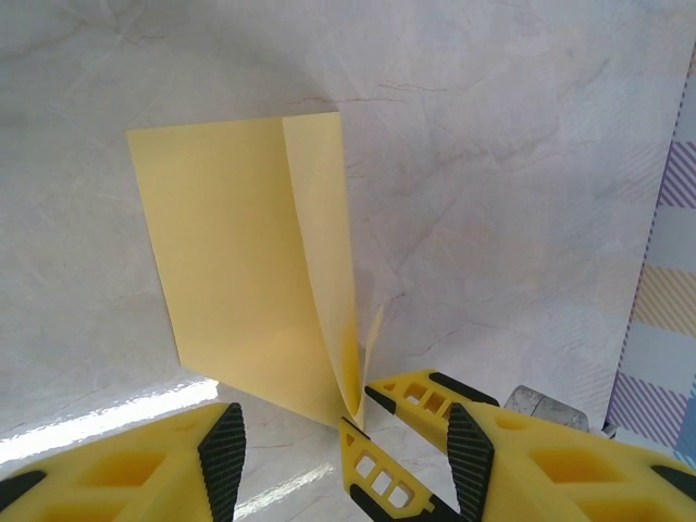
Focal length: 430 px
Tell me how far the end effector's fingertips are from the paper located at column 245, row 201. (Unit: cm) Digits only.
11.3
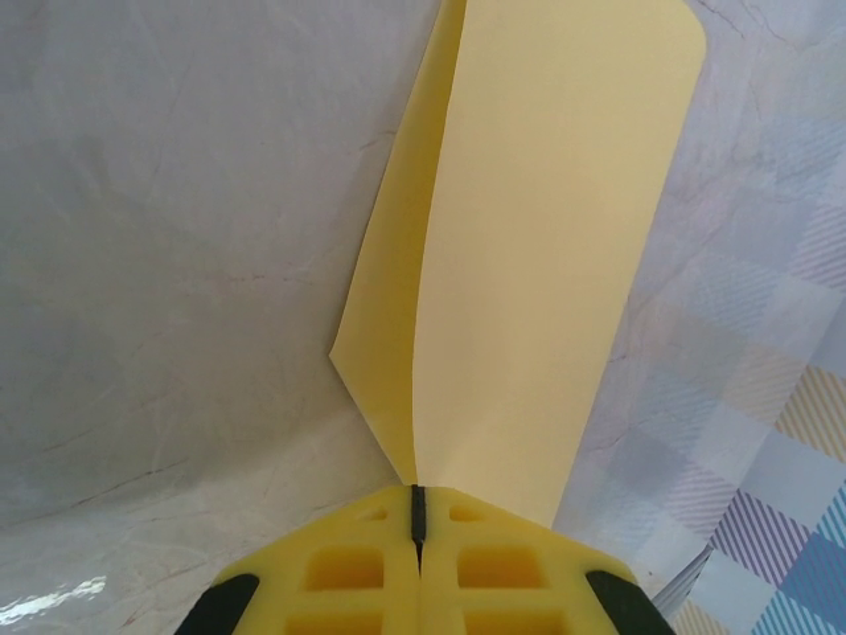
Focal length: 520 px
Tell me how far the end effector's fingertips are from the paper located at column 571, row 95. (Unit: cm) Digits only.
9.3
